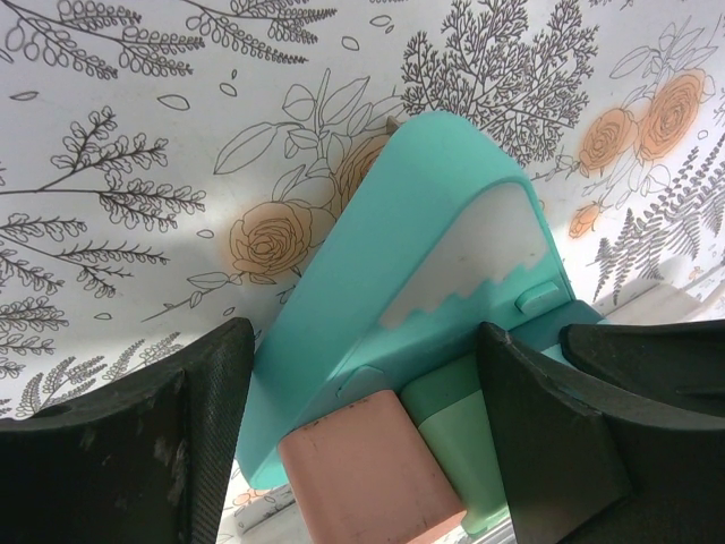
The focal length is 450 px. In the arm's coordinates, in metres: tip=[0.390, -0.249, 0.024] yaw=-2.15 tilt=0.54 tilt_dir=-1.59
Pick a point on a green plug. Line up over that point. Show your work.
Green plug: at (459, 431)
Spot straight below the gripper: (361, 328)
Error right in the picture ≈ 0.014 m
Error up in the picture ≈ -0.016 m
Picture right, in the arm's axes = (cos(yaw), sin(yaw)) = (cos(-2.15), sin(-2.15)) = (-0.547, -0.837)
Picture up, in the arm's axes = (-sin(yaw), cos(yaw)) = (0.837, -0.547)
Move = error right * picture right + error up * picture up = 0.014 * (-0.547, -0.837) + (-0.016) * (0.837, -0.547) = (-0.021, -0.003) m
New position = tip + move = (0.390, -0.249) + (-0.021, -0.003) = (0.369, -0.252) m
Length of the move = sqrt((-0.021)^2 + (-0.003)^2) = 0.021 m
Lined up before moving (within 0.02 m)? 0.021 >= 0.02, so no
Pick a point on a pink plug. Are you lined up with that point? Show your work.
Pink plug: at (368, 470)
Spot straight below the gripper: (361, 328)
Error right in the picture ≈ -0.016 m
Error up in the picture ≈ -0.019 m
Picture right, in the arm's axes = (cos(yaw), sin(yaw)) = (cos(-2.15), sin(-2.15)) = (-0.547, -0.837)
Picture up, in the arm's axes = (-sin(yaw), cos(yaw)) = (0.837, -0.547)
Move = error right * picture right + error up * picture up = -0.016 * (-0.547, -0.837) + (-0.019) * (0.837, -0.547) = (-0.007, 0.024) m
New position = tip + move = (0.390, -0.249) + (-0.007, 0.024) = (0.383, -0.225) m
Length of the move = sqrt((-0.007)^2 + 0.024^2) = 0.025 m
Lined up (within 0.02 m)? 0.025 >= 0.02, so no
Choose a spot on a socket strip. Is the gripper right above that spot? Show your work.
Socket strip: at (431, 227)
Spot straight below the gripper: (361, 328)
Error right in the picture ≈ 0.006 m
Error up in the picture ≈ 0.049 m
Picture right, in the arm's axes = (cos(yaw), sin(yaw)) = (cos(-2.15), sin(-2.15)) = (-0.547, -0.837)
Picture up, in the arm's axes = (-sin(yaw), cos(yaw)) = (0.837, -0.547)
Move = error right * picture right + error up * picture up = 0.006 * (-0.547, -0.837) + 0.049 * (0.837, -0.547) = (0.038, -0.032) m
New position = tip + move = (0.390, -0.249) + (0.038, -0.032) = (0.428, -0.281) m
Length of the move = sqrt(0.038^2 + (-0.032)^2) = 0.050 m
Lined up (within 0.02 m)? 0.050 >= 0.02, so no
